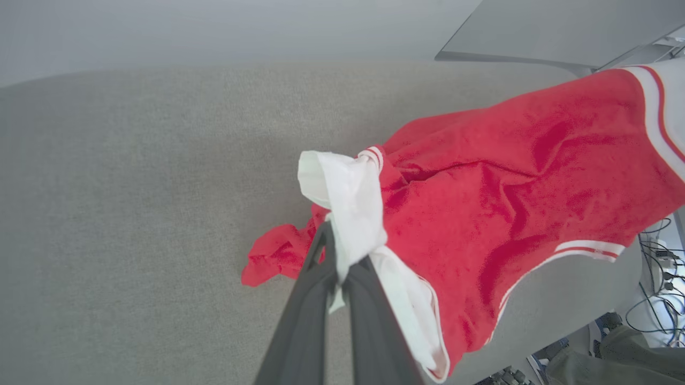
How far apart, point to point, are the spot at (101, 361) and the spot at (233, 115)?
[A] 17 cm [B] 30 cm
[B]
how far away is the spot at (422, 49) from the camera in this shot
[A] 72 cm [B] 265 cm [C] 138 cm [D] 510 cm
[A]
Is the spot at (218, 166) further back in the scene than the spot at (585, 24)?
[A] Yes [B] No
[B]
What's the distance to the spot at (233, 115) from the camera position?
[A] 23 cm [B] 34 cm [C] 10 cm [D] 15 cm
[B]
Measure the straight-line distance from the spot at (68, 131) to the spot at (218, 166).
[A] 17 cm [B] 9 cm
[A]
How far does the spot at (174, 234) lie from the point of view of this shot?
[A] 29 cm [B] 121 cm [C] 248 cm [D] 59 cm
[A]
